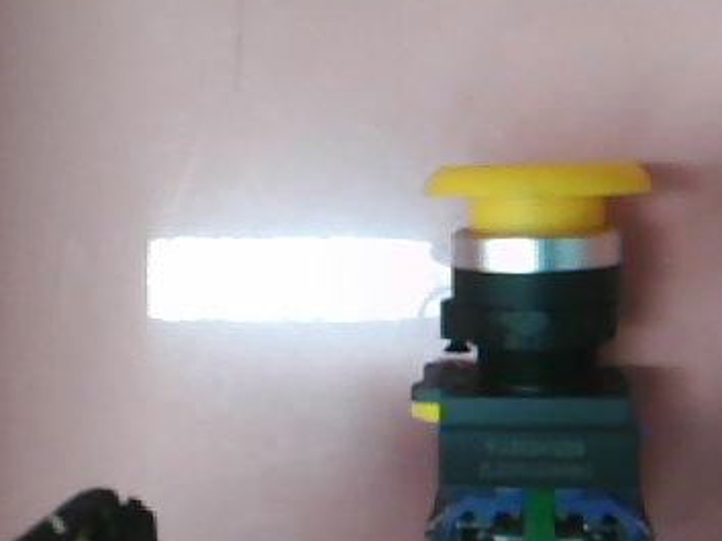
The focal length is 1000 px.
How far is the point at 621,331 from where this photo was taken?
18.9cm

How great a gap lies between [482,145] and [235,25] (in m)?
0.054

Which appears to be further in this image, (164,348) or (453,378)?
(164,348)

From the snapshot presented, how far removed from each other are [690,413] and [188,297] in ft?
0.330

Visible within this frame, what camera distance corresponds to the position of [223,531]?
0.666ft

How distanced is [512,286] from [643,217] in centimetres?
4.2

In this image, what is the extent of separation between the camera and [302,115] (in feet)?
0.653

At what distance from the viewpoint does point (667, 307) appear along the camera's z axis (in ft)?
0.616

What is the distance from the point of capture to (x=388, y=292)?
19.7cm

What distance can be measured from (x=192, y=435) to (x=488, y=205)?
0.263ft

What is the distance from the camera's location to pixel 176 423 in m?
0.204

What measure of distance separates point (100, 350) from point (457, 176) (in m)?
0.086

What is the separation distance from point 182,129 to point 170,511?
7.6 cm

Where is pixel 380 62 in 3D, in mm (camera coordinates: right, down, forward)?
(4, -41, 196)

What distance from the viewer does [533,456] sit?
6.33 inches

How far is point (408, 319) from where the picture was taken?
0.196 meters

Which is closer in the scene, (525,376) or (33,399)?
(525,376)

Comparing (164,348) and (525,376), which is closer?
(525,376)

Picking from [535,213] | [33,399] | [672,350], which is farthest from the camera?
[33,399]

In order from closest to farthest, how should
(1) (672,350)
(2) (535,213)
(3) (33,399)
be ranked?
(2) (535,213)
(1) (672,350)
(3) (33,399)

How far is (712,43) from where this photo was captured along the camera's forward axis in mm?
186

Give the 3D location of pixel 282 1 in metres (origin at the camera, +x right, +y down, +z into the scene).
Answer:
(-0.015, -0.053, 0.200)

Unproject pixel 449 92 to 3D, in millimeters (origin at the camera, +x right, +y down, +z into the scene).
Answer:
(17, -34, 194)
